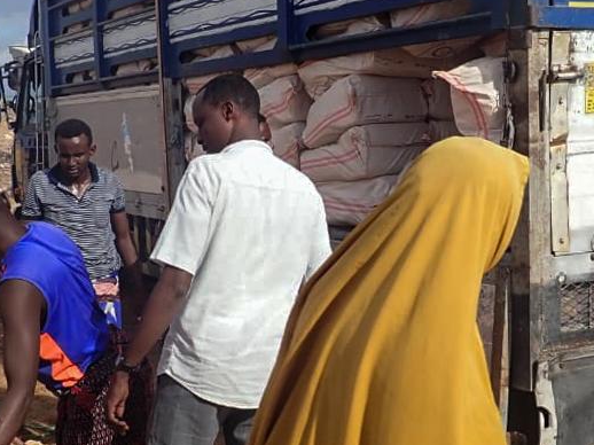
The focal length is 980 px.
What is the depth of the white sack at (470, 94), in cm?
314.8
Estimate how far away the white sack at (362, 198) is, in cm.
401.2
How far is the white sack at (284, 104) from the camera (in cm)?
436.3
